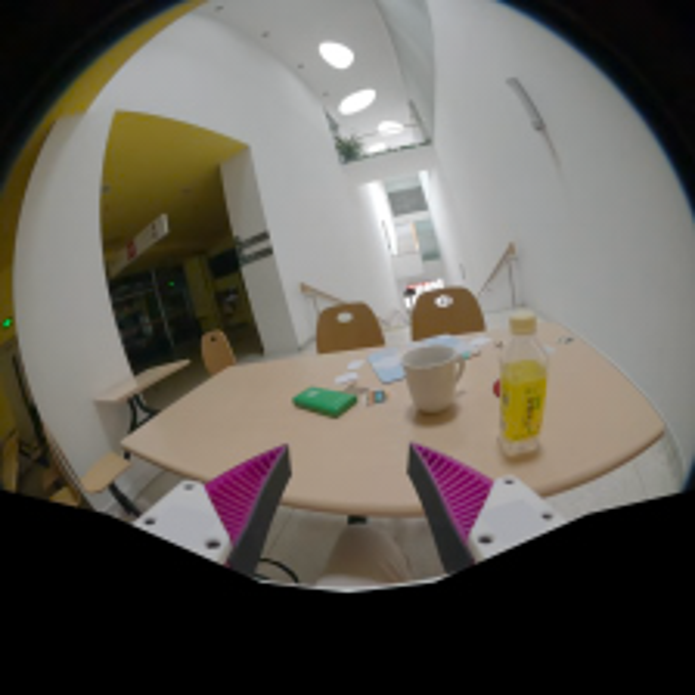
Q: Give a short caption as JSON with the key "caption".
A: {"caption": "A gripper facing a wooden table in a bright, white-walled room"}
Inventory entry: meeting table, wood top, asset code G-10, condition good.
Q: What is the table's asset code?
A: G-10
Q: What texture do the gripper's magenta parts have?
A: Ribbed, with parallel ridges
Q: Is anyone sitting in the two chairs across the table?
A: No, both of those chairs are empty.
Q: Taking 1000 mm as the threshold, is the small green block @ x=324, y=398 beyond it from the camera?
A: No
